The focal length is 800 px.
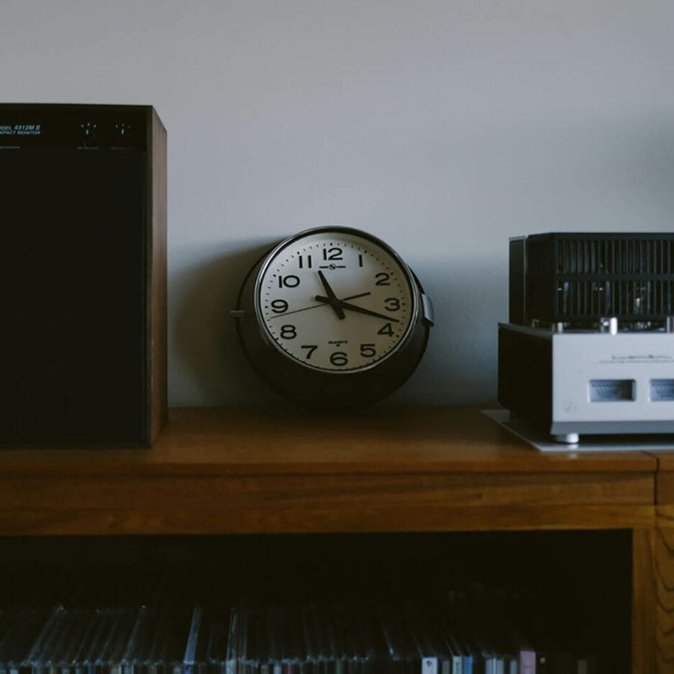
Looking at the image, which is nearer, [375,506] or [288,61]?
[375,506]

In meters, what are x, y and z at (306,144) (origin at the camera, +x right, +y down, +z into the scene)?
(-0.05, -0.32, 1.31)

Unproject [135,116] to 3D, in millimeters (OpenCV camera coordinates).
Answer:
(-252, -277, 1007)

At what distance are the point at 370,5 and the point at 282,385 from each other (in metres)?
0.64

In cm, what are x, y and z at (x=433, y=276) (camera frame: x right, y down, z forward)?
(16, -10, 134)

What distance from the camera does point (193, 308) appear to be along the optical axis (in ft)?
4.34

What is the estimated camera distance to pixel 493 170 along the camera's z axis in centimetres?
134

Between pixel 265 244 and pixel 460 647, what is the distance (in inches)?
26.8

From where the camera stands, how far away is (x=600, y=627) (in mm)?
1007

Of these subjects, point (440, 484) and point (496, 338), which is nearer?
point (440, 484)

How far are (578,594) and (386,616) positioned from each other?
10.4 inches

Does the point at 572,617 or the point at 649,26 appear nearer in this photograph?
the point at 572,617

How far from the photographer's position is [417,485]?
0.91 meters

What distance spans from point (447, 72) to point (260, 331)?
53 cm

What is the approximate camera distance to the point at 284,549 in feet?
4.28

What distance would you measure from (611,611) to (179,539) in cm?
67

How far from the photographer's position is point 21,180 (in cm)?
97

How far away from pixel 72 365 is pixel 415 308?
0.50 meters

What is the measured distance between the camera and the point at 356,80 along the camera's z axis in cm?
132

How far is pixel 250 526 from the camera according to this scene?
902 millimetres

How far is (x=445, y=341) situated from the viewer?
1.36m
